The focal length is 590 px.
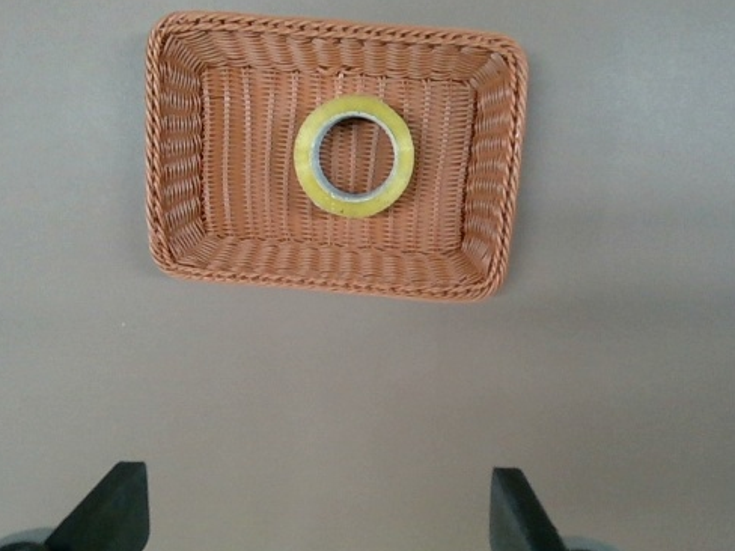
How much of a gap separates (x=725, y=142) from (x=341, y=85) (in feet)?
1.279

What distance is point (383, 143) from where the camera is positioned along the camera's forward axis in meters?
0.591

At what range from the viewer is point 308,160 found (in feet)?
1.792

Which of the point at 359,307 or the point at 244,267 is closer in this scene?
the point at 244,267

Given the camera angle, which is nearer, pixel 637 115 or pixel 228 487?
pixel 637 115

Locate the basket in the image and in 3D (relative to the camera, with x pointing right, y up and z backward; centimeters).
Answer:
[339, 27], at (-2.5, 22.0, -51.8)

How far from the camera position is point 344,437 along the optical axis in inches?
26.07

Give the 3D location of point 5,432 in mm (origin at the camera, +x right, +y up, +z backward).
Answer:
(-424, -184, -670)

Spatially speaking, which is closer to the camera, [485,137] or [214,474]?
[485,137]

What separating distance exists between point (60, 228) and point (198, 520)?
1.221 ft

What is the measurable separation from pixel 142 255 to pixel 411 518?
0.429 m

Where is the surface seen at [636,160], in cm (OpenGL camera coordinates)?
(27.2, 11.7, -59.4)

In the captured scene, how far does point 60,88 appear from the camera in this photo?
1.939ft

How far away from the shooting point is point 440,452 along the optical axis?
0.664 meters

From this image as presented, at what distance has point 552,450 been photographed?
0.660m

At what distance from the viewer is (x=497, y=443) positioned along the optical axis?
66.0 cm

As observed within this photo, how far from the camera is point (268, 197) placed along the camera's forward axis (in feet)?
1.987

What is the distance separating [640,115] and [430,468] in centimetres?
44.0
